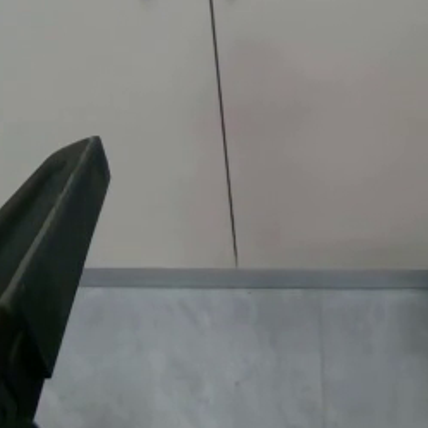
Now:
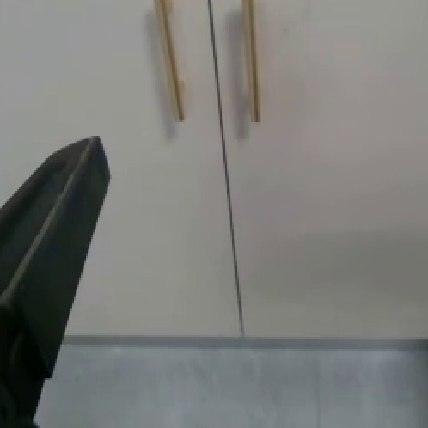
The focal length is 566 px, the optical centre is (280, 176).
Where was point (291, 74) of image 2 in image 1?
out of view
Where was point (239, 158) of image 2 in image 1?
[230, 26]
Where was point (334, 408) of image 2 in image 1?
[339, 351]
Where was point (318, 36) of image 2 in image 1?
out of view
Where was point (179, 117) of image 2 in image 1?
out of view
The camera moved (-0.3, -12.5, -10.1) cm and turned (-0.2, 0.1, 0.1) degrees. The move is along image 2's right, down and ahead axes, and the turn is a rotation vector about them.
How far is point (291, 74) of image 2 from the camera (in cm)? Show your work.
Same point in image 1: out of view, so can't triangulate
Estimated depth ≈ 56.3 cm
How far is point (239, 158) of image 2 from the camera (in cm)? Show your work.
Same point in image 1: (230, 26)
Lens distortion: small
With the camera's turn undone = (230, 26) rotated by (0.2, -0.1, -0.1) degrees = (229, 24)
Disparity in y = 24 − 158 = -134 px
Pixels from centre = 24 − 176 = -152 px
Depth = (focal length × move down − pixels from centre × move ahead) / disparity = (566 × (-12.5) − (-152) × (-10.1)) / (-134) = (-7075 − 1535.2) / (-134) = -8610.2 / (-134) = 64.3 cm
